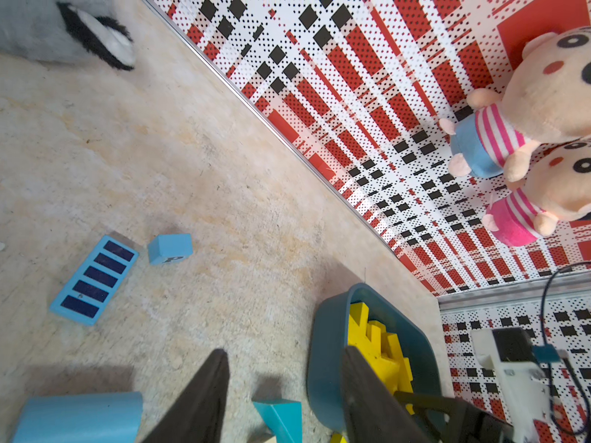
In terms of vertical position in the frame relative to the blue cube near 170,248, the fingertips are further down.
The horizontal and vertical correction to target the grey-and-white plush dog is 7 inches left and 5 inches up.
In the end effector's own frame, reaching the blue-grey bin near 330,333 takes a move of 2 inches right, 6 inches down and 6 inches forward.
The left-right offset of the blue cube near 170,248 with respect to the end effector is 4 inches left.
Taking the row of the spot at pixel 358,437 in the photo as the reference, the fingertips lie above it.
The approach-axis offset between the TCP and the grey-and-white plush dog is 6 inches.
